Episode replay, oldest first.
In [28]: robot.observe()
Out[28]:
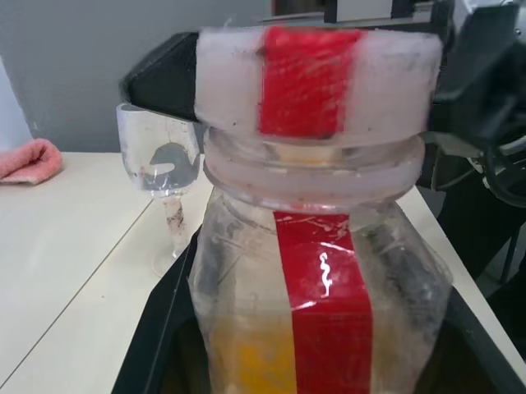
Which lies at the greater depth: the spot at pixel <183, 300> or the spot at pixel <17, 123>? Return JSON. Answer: {"estimate": "spot at pixel <17, 123>"}
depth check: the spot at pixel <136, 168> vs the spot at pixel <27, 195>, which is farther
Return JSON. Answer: {"estimate": "spot at pixel <27, 195>"}
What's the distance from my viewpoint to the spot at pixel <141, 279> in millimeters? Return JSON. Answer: {"estimate_mm": 331}
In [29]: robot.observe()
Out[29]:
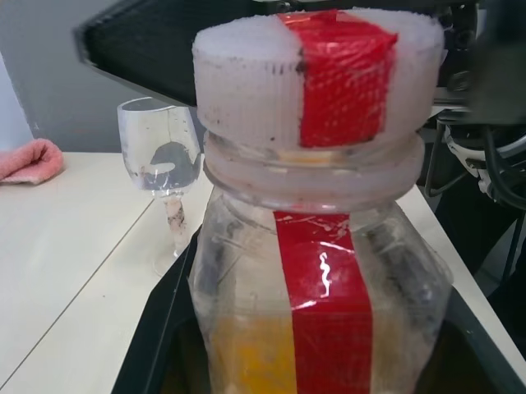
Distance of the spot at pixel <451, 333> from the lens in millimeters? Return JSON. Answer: {"estimate_mm": 63}
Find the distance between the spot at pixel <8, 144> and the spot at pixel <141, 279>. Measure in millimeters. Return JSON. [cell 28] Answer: {"estimate_mm": 565}
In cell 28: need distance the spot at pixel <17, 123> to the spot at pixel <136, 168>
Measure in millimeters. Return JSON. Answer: {"estimate_mm": 601}
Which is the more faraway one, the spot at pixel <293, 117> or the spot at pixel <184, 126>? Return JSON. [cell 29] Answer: {"estimate": "spot at pixel <184, 126>"}
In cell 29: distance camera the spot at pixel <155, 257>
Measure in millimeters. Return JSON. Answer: {"estimate_mm": 359}
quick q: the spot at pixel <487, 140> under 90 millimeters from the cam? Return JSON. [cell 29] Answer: {"estimate": false}
